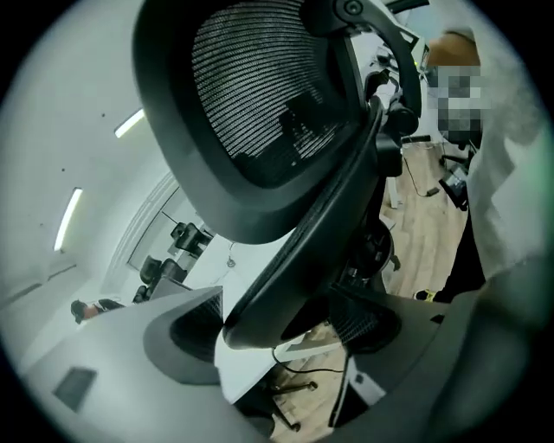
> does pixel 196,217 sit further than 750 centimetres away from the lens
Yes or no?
no
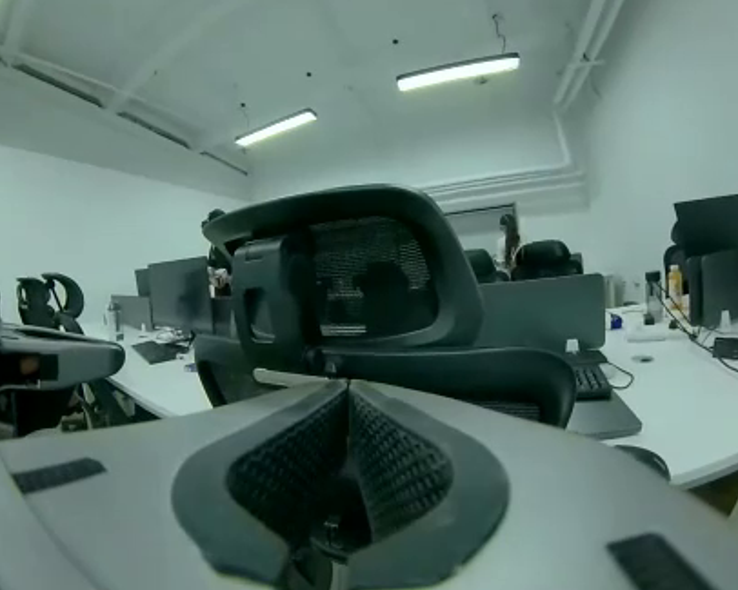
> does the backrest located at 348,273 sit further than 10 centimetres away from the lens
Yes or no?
yes
